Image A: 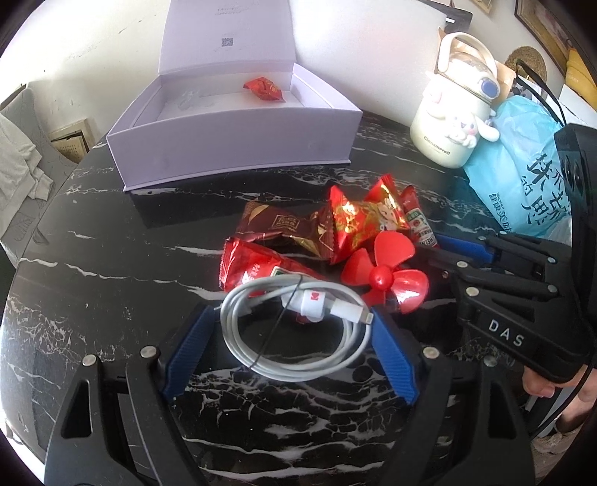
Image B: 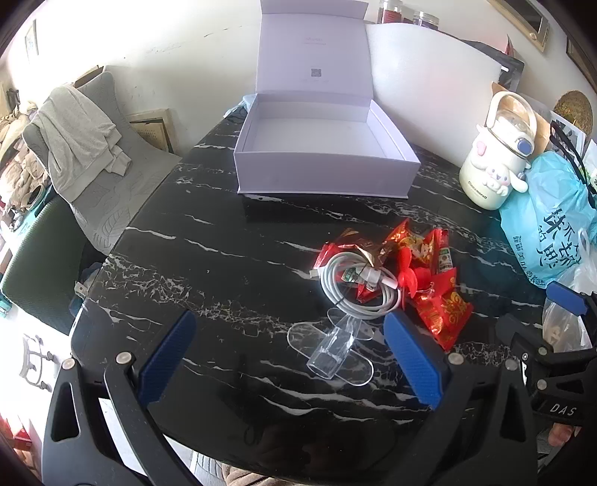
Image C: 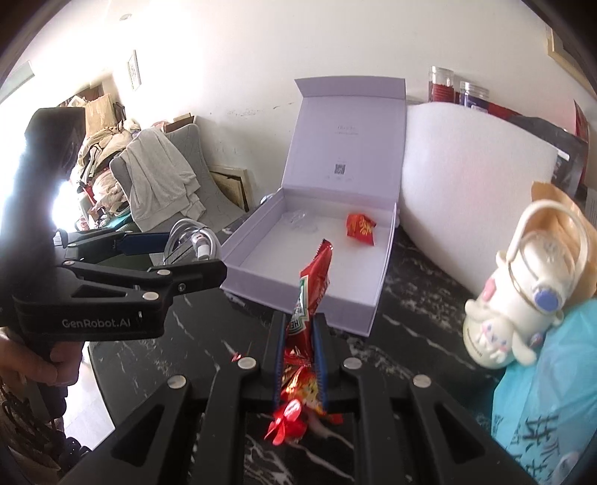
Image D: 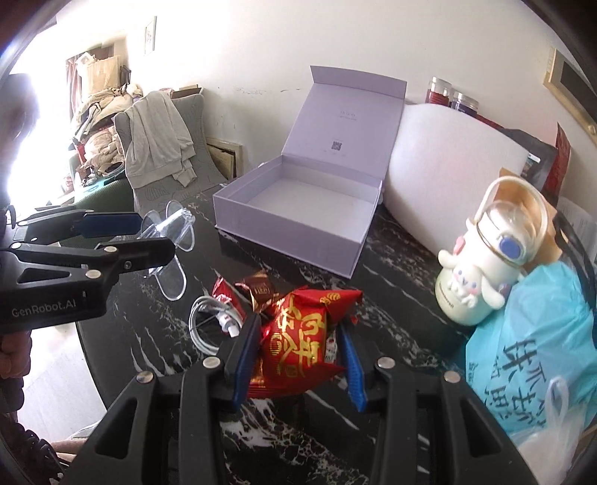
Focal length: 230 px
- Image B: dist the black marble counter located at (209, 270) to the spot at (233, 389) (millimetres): 115
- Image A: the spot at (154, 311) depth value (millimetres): 114
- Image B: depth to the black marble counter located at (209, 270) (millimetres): 214
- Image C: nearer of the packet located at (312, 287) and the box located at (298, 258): packet
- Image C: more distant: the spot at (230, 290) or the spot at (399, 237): spot at (399, 237)
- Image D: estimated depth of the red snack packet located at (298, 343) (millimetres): 95
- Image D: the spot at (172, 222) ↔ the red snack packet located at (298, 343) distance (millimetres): 109
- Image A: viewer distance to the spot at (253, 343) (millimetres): 113
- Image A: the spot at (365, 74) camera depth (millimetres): 272
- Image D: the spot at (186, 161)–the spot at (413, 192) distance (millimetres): 928
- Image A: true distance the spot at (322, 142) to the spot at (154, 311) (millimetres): 187
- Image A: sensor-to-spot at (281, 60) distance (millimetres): 285
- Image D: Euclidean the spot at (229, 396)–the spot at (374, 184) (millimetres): 435
